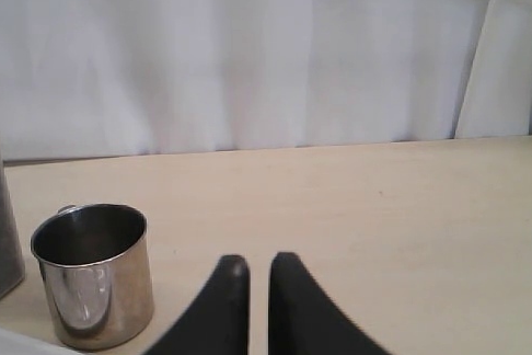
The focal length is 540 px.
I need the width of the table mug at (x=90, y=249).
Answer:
Roughly 76 mm
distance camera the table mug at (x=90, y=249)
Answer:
Roughly 443 mm
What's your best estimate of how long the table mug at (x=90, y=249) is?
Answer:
Roughly 111 mm
